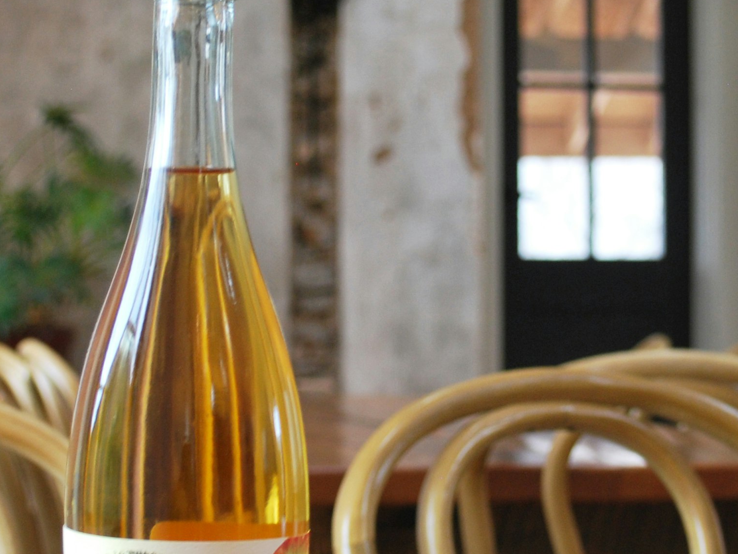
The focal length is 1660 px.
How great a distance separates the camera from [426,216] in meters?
5.49

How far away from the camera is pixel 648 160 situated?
5.91 metres

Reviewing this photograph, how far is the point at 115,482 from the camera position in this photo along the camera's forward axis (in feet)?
1.80

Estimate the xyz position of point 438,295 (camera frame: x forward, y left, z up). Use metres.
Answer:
(5.51, -0.23, -0.06)

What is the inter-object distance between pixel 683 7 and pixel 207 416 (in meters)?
5.58

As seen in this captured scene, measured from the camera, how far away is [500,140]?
573 centimetres

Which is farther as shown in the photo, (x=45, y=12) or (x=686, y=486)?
(x=45, y=12)

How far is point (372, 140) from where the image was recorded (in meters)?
5.46

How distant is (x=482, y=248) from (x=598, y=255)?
522mm

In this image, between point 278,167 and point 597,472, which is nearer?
point 597,472

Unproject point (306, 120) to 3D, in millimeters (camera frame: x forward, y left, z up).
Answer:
(5431, 203, 513)

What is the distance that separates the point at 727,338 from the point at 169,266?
5.45 meters

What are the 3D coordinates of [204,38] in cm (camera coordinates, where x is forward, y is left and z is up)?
(51, 5, 7)

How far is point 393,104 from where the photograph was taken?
18.0 feet

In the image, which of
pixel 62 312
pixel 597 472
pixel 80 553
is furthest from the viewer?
pixel 62 312

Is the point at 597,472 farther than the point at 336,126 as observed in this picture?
No

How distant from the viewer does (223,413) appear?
1.83ft

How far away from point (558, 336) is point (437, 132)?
2.90ft

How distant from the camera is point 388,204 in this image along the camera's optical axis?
5.47 meters

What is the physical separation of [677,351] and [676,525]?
0.78 feet

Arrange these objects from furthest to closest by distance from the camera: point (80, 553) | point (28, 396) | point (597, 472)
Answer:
point (28, 396) → point (597, 472) → point (80, 553)

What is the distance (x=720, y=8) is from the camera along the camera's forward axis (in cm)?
584

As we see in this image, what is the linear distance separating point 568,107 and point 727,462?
13.2 ft
